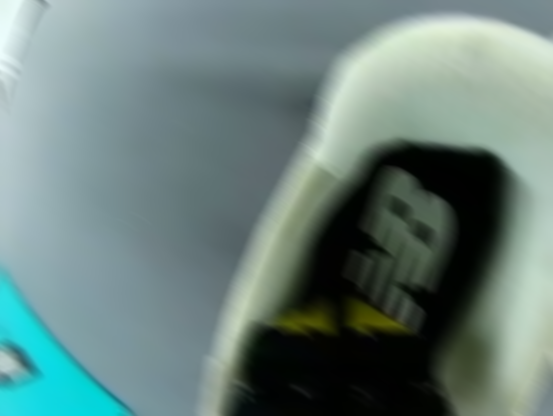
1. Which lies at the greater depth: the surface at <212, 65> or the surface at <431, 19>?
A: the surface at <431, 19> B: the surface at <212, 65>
B: the surface at <212, 65>
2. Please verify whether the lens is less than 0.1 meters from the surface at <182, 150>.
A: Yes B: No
B: No
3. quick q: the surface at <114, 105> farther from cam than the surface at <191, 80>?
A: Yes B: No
A: Yes
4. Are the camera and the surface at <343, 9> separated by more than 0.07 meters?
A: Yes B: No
A: Yes
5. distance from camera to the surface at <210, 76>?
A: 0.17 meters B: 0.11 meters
A: 0.17 meters
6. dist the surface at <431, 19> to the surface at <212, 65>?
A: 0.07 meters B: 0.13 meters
B: 0.13 meters
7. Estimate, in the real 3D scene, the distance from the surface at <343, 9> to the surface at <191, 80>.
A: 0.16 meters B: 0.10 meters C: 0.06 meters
B: 0.10 meters
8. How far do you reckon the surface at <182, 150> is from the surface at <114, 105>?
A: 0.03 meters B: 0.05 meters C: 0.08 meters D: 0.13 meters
C: 0.08 meters
